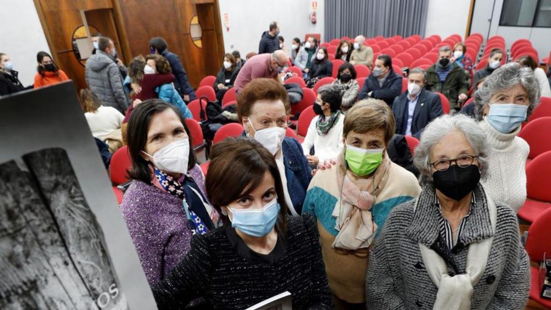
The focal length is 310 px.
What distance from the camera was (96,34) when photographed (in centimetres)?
679

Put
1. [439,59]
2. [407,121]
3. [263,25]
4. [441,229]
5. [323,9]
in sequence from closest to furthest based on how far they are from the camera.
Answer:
[441,229] → [407,121] → [439,59] → [263,25] → [323,9]

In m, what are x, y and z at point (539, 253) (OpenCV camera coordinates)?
(1.54, 0.57, 1.78)

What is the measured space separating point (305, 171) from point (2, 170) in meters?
1.72

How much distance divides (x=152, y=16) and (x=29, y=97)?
340 inches

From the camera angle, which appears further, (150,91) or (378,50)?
(378,50)

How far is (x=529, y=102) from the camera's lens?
1872 millimetres

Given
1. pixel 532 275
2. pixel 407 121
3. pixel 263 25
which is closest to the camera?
pixel 532 275

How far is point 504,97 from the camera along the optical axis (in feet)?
6.19

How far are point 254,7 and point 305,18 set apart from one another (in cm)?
341

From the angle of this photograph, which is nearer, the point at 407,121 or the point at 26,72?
the point at 407,121

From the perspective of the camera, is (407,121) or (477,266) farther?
(407,121)

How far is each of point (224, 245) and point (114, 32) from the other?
7.67 meters

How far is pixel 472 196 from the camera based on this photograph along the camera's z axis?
50.3 inches

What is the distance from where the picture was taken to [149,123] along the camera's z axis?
131cm

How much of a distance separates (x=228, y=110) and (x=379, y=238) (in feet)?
9.51

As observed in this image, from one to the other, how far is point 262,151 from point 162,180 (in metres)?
0.54

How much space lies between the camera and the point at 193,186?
1.44m

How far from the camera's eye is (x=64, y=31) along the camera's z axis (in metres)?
6.08

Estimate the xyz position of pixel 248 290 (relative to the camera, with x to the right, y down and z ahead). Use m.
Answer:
(-0.09, 0.46, 1.04)

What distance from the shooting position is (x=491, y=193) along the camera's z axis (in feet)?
6.09

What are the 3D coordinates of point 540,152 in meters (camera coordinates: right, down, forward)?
(2.59, -0.02, 2.98)

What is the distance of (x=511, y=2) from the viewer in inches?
365
